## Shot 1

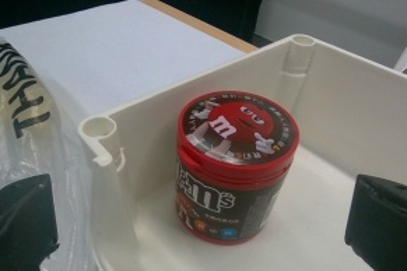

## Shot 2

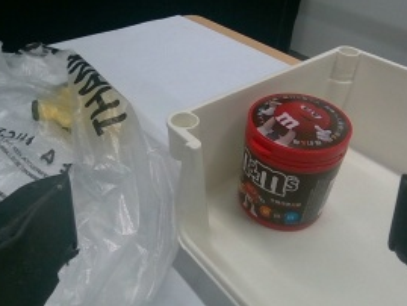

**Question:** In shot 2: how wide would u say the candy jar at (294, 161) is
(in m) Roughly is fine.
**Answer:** It measures about 0.06 m.

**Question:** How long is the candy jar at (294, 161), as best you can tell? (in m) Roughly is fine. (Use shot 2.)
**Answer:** That's around 0.09 m.

